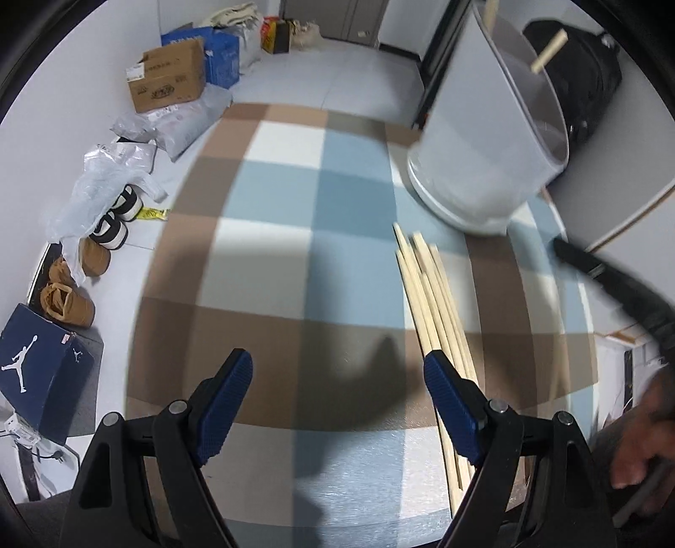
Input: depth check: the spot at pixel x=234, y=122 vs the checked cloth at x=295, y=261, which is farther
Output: spot at pixel x=234, y=122
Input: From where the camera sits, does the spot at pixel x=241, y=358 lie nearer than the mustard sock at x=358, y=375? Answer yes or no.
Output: no mustard sock visible
